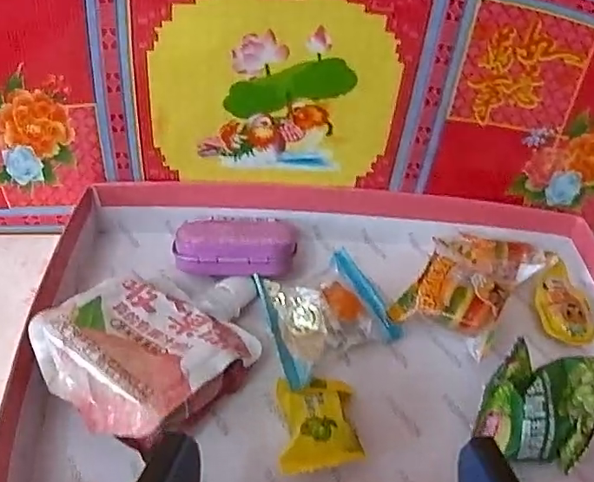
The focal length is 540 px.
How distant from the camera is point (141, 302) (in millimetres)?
209

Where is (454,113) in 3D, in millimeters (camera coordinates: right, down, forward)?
(76, -64, 247)

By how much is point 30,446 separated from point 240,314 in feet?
0.37

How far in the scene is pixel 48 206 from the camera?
0.28 m

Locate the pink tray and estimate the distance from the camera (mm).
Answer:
(1, 461), 157 mm

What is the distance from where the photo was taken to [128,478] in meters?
0.18

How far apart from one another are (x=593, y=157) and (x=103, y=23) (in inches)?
10.17

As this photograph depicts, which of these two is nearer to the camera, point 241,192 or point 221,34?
point 221,34

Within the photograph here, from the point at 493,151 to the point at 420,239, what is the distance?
6.5cm

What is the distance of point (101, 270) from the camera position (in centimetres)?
26.1

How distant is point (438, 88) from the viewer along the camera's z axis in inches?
9.35

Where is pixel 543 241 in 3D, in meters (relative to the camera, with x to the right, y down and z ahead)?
(0.146, -0.003, 0.292)

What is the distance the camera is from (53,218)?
0.28 m

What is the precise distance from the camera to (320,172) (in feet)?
0.89

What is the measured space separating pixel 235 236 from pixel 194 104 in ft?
0.21

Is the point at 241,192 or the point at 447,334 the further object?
the point at 241,192

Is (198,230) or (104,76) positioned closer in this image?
(104,76)

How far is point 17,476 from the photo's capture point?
0.544 ft
